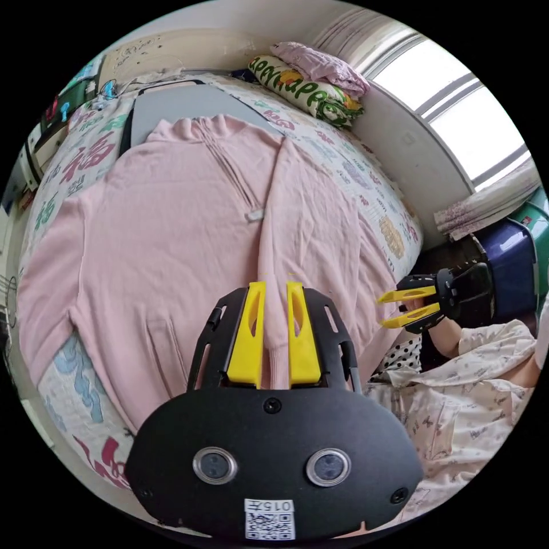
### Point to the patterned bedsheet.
x=372, y=189

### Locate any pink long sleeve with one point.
x=171, y=229

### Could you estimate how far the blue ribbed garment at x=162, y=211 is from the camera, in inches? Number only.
not in frame

